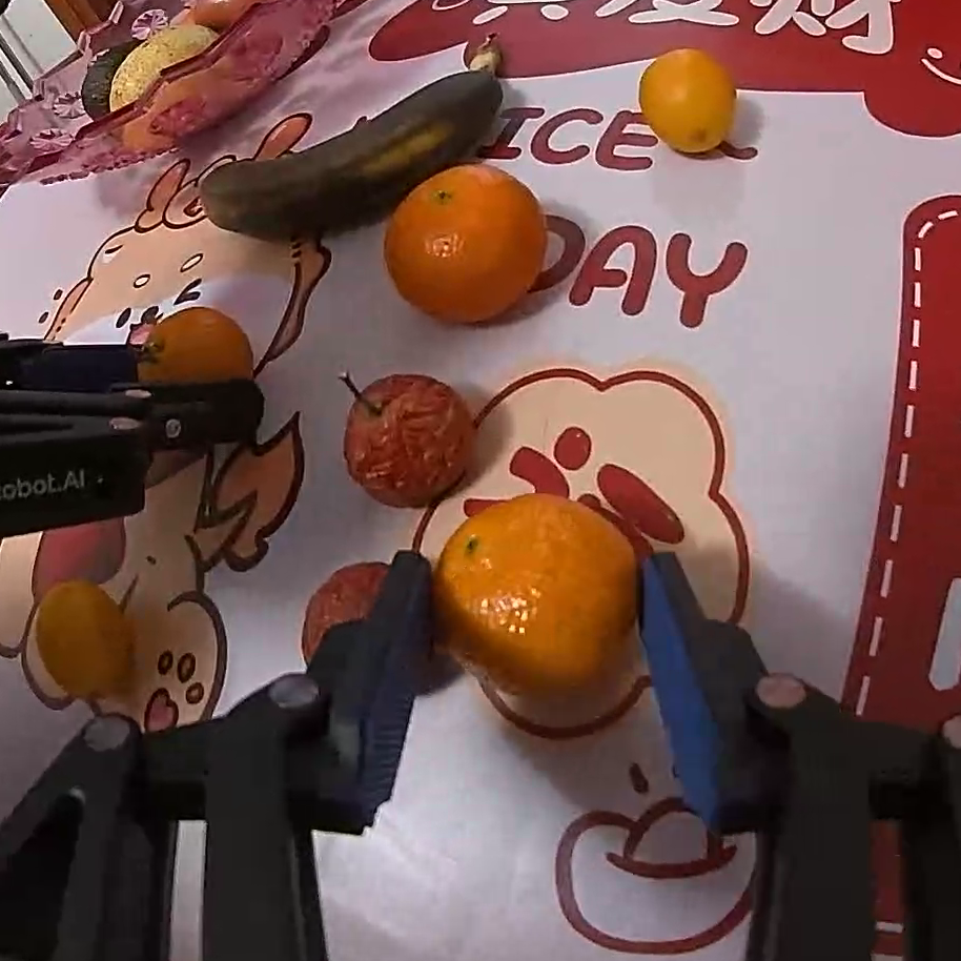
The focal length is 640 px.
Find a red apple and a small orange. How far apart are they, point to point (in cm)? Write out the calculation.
Red apple: at (412, 424), depth: about 14.5 cm
Small orange: at (465, 239), depth: about 16.0 cm
Difference in the image plane: about 4.8 cm
Depth difference = 16.0 - 14.5 = 1.5 cm
Total distance = sqrt(difference in the image plane^2 + depth difference^2) = sqrt(4.8^2 + 1.5^2) = 5.0 cm
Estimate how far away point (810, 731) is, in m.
0.067
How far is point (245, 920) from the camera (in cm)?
4.0
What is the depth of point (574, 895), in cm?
10.8
